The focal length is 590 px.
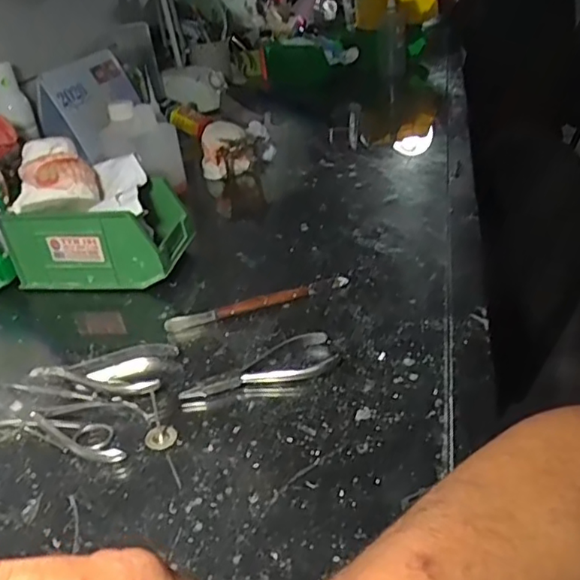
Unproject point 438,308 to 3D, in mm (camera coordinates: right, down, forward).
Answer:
(129, 16, 514)

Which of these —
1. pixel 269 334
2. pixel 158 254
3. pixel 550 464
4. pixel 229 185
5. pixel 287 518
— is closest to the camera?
pixel 550 464

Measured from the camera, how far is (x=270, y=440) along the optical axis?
1.338 ft

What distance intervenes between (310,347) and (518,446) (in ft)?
0.725

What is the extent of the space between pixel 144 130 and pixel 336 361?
1.503 feet

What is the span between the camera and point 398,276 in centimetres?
57.3

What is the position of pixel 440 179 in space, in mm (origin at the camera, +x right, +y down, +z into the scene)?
(198, -145, 778)

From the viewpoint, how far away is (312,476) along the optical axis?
37.6 centimetres

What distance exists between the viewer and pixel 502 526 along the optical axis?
257 mm

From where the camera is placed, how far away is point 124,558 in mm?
170

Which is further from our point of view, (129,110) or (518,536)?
(129,110)

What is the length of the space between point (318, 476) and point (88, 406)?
0.613 ft

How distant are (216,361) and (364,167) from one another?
450mm

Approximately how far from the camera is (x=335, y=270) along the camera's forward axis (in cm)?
59.4

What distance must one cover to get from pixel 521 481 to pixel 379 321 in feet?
0.798

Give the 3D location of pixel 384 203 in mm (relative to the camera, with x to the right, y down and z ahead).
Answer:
(115, -106, 722)

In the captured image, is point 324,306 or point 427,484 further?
point 324,306

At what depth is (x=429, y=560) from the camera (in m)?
0.238

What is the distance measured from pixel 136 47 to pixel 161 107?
0.159m

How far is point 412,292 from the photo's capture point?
54.1 cm

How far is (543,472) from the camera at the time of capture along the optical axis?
280mm

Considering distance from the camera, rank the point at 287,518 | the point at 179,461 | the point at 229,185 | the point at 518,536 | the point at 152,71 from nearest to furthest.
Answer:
1. the point at 518,536
2. the point at 287,518
3. the point at 179,461
4. the point at 229,185
5. the point at 152,71

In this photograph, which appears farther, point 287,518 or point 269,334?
point 269,334
